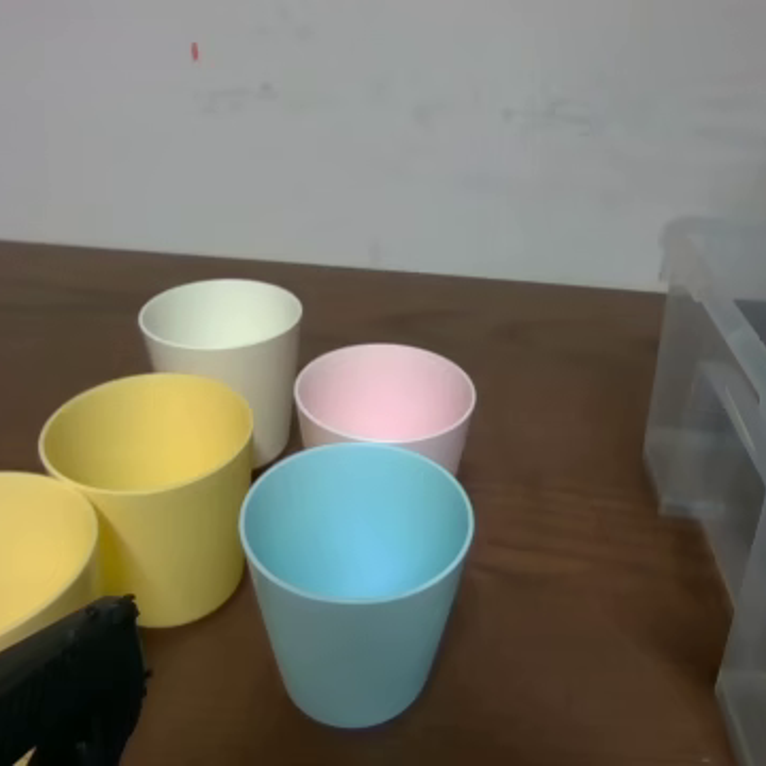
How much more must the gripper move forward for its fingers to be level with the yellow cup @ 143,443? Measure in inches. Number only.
7.2
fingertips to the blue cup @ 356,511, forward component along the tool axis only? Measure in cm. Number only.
15.2
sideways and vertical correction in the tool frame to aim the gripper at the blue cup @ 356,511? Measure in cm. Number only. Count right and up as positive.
-4.0, -9.2
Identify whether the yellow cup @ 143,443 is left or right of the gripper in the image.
left
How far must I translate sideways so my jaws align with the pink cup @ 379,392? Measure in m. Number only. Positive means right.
-0.038
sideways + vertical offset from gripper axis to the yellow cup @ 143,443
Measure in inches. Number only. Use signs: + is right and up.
-5.3, -3.2
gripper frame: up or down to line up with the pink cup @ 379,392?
down
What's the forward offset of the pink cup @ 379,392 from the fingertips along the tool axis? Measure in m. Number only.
0.228
